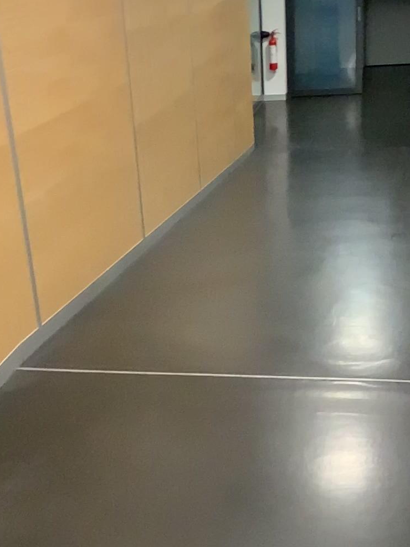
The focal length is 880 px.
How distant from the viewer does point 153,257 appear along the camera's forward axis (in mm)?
4771

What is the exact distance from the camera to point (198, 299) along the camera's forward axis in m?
4.01

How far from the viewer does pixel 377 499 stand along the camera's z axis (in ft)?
7.80

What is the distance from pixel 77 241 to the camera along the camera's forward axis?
414cm

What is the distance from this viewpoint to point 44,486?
2545 millimetres

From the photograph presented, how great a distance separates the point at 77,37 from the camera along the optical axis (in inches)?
163

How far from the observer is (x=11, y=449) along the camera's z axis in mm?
2760

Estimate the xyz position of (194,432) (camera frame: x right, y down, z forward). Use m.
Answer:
(-0.03, 0.51, 2.80)

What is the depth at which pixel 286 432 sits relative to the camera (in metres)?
2.76

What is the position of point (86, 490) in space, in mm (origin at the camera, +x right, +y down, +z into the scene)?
(-340, 623, 2515)

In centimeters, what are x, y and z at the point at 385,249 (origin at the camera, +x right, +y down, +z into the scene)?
(93, -12, 457)

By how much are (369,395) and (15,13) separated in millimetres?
1925

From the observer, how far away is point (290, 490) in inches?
96.6
